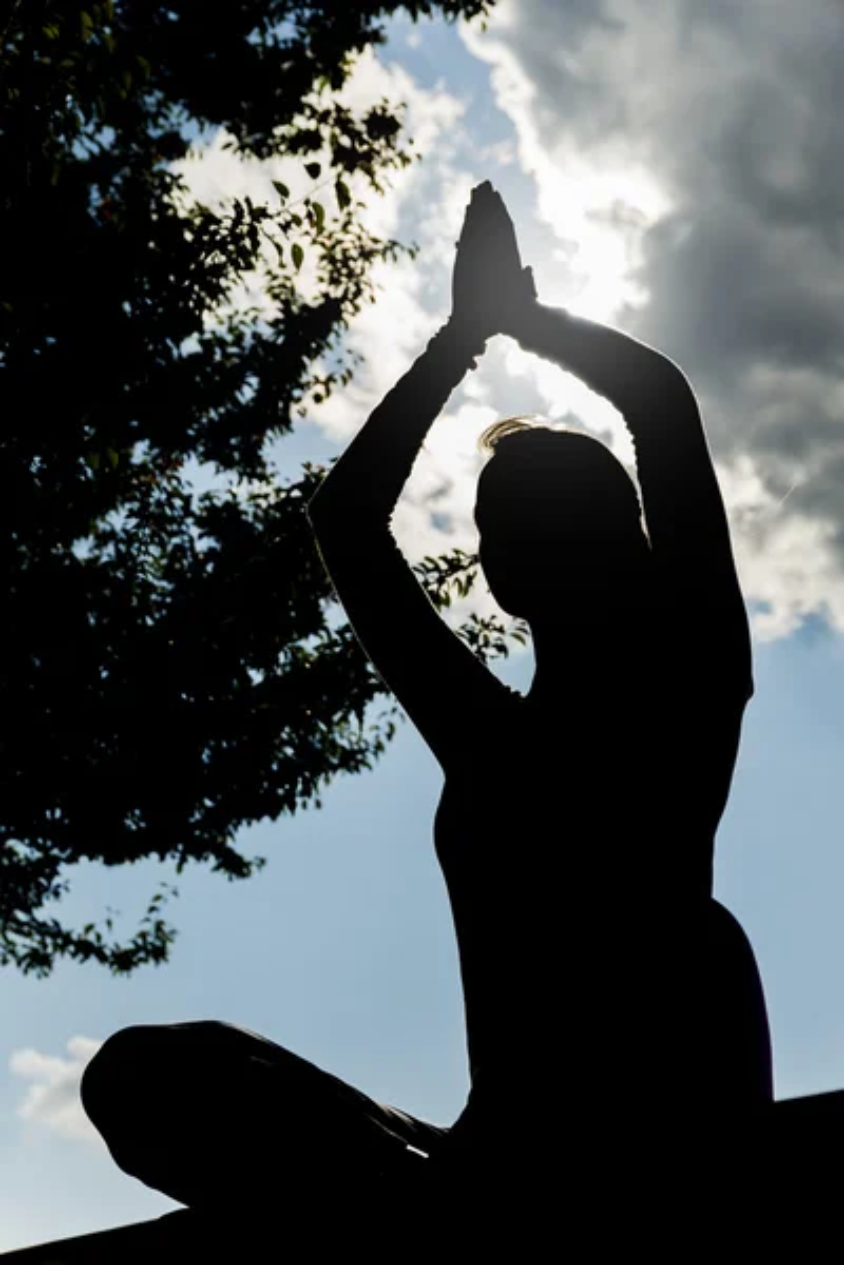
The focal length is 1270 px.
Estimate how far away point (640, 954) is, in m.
1.38
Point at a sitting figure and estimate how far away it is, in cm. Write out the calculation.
Position in the image: (522, 808)
Opposite edges: (429, 1188), (623, 336)
Size in pixels = sqrt((623 - 429)^2 + (1188 - 336)^2) = 874 px
Real size ≈ 100.0 cm
Distance from the camera = focal length * real size / size in pixels = 1270 * 100.0 / 874 = 145.3 cm
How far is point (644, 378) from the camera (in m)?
1.57
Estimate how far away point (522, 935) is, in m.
1.42
